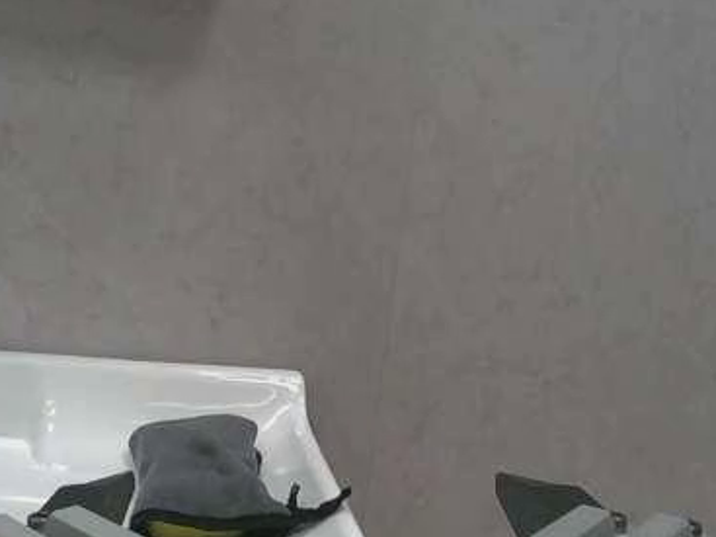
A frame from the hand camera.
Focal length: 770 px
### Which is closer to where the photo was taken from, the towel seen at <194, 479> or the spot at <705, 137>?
The towel seen at <194, 479> is closer.

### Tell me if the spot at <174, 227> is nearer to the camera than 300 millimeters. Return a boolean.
False

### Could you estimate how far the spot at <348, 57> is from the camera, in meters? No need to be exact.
Maybe 0.65 meters.

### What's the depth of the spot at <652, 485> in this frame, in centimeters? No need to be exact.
Around 80 centimeters.

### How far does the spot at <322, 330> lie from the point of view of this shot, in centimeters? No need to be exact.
It's 69 centimeters away.

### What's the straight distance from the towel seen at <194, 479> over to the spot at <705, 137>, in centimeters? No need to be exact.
Looks like 57 centimeters.

